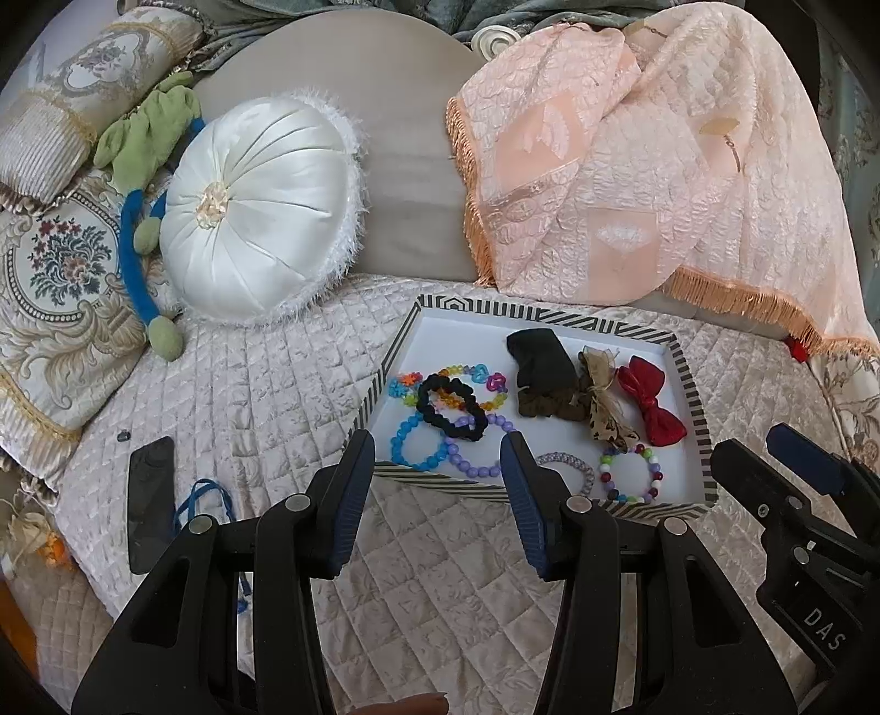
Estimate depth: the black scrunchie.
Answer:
Around 32.0 centimeters.
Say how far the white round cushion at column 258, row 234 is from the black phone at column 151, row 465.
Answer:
Just about 32.1 centimeters.
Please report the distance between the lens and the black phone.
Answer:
I'd say 27.3 centimeters.
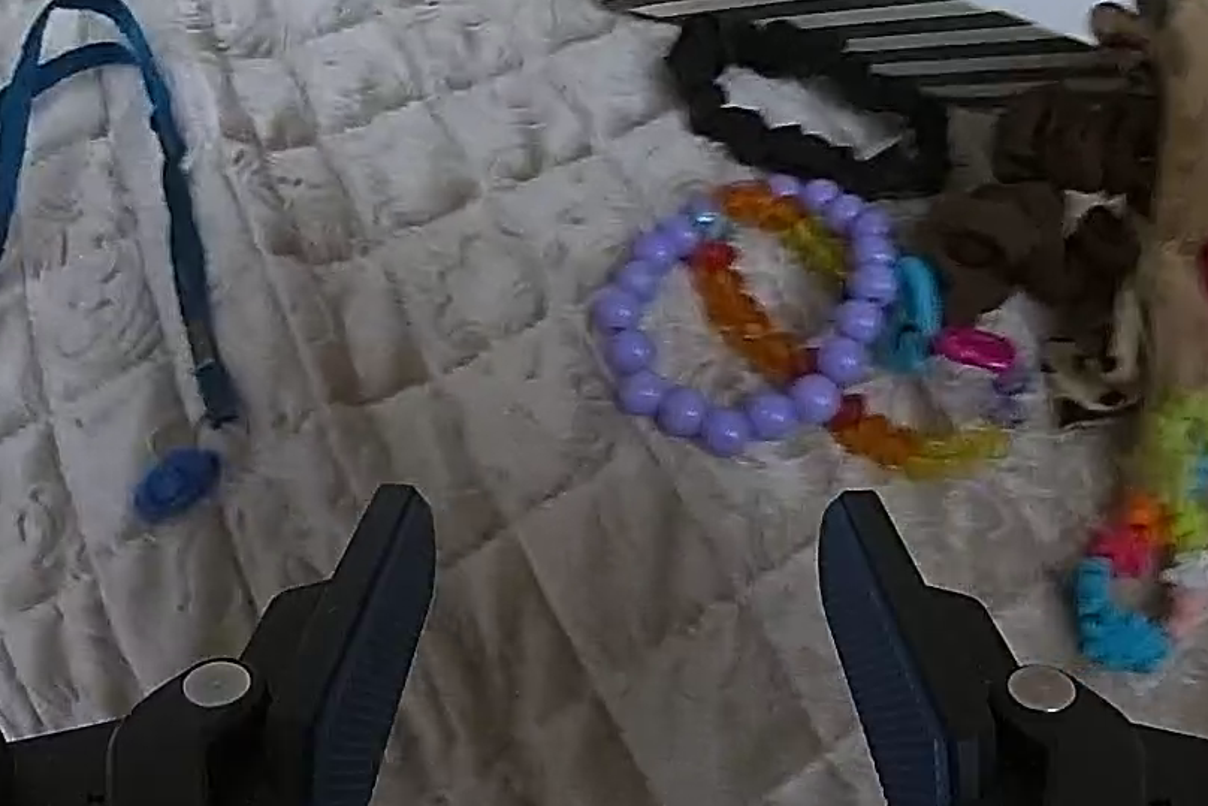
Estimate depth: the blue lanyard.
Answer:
Around 16.6 centimeters.
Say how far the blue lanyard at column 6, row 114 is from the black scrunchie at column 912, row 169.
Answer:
Just about 21.3 centimeters.
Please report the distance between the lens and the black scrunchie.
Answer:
I'd say 22.1 centimeters.
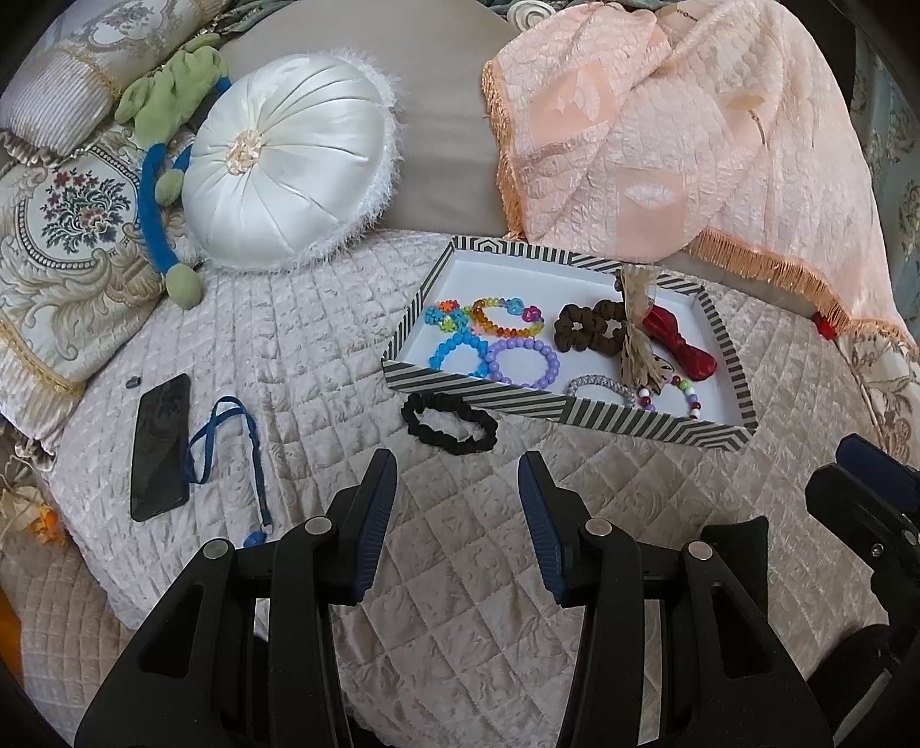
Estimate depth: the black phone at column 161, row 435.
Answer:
Around 25.5 centimeters.
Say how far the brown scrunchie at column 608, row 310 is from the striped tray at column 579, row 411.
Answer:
Just about 11.8 centimeters.
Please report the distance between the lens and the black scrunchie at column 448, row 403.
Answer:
I'd say 28.0 centimeters.
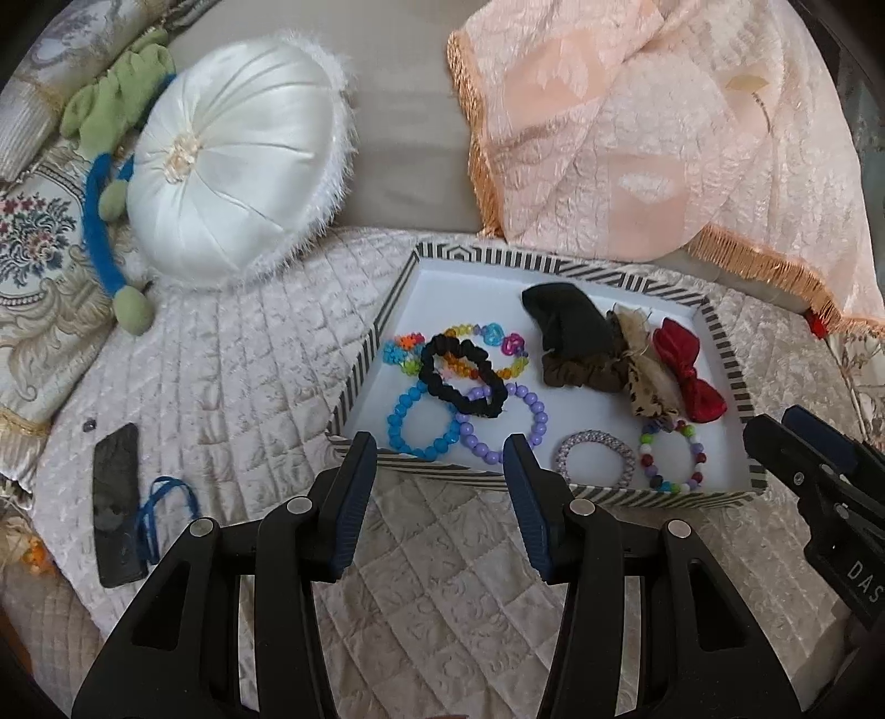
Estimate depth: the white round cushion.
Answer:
Around 28.0 centimeters.
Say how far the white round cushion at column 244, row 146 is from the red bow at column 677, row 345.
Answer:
Just about 49.7 centimeters.
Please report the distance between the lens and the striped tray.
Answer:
I'd say 35.0 centimeters.
